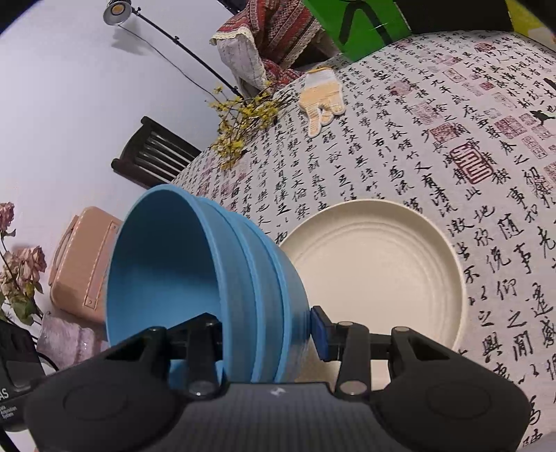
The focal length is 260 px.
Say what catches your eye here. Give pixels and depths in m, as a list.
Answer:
- tablecloth [452,146]: 0.239 m
- work glove [321,101]: 0.431 m
- cream plate [375,275]: 0.244 m

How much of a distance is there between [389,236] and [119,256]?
9.23 inches

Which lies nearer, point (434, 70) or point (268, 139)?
point (434, 70)

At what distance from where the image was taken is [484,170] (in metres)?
0.20

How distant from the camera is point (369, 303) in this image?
0.783 ft

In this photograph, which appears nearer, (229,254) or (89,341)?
(229,254)

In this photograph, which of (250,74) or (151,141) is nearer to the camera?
(250,74)

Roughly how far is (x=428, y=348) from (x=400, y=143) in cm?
30.1

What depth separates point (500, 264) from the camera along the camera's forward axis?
6.52 inches

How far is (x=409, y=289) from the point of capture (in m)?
0.21

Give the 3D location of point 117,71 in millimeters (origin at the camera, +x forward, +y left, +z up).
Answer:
(1038, 969, 1080)

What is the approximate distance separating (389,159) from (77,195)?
1.00m

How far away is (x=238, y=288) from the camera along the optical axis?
0.299 feet

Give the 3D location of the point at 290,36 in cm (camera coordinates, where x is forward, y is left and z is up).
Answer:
(79.7, -4.9, 88.9)

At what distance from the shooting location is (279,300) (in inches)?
4.19

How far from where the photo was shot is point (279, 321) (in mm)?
103

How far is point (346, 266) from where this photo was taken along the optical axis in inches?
10.59

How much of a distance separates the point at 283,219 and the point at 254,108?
1.102 feet
